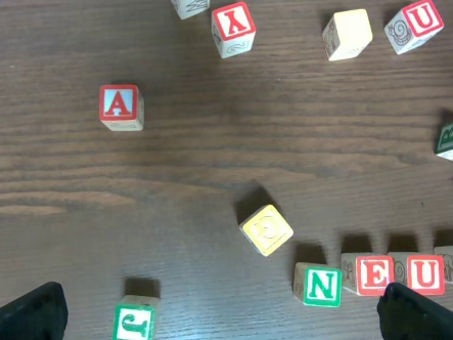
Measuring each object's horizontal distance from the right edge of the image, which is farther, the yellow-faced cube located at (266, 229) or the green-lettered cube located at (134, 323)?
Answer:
The green-lettered cube
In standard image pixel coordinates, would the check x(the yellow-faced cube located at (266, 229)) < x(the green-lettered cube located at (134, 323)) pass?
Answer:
No
